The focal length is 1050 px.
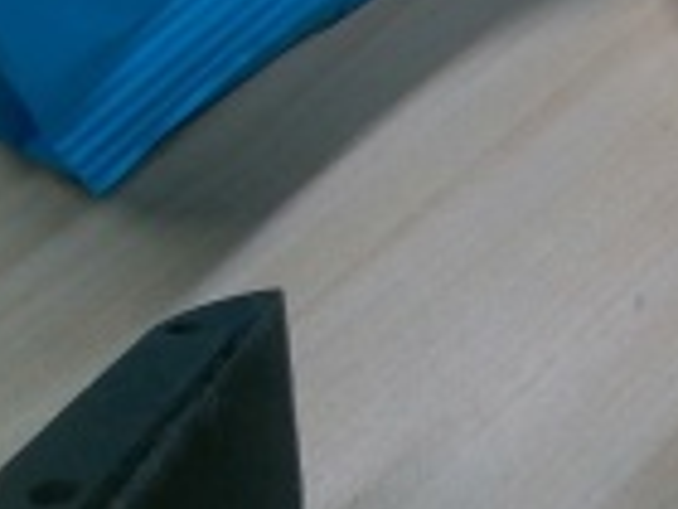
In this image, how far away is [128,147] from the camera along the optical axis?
12.6cm

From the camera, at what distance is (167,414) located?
0.079 meters

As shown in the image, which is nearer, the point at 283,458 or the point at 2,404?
the point at 283,458

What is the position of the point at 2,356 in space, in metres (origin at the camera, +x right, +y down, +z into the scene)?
(-0.040, 0.013, 0.140)

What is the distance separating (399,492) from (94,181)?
4.9 centimetres

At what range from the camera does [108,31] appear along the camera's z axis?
12.2 centimetres

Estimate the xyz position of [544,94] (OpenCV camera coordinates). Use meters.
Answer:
(0.032, -0.025, 0.160)

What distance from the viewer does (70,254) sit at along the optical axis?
5.81 inches

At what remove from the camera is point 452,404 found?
0.133 meters

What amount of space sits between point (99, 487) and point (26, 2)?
0.061 m

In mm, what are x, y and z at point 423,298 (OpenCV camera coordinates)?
(12, 6, 142)

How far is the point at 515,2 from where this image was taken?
171 mm

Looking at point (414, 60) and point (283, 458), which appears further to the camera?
point (414, 60)

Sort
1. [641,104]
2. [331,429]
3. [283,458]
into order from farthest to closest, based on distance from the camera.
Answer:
[641,104]
[331,429]
[283,458]

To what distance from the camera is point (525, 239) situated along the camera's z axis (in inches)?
5.74

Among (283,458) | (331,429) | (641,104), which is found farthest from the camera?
(641,104)

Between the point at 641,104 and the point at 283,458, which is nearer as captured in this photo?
the point at 283,458

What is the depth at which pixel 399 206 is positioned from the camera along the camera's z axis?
150 millimetres

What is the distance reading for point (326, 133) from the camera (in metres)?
0.157

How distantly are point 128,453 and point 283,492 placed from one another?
1.05 inches

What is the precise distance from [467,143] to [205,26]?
1.72 inches

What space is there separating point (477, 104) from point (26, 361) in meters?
0.071

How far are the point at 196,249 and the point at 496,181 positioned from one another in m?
0.042
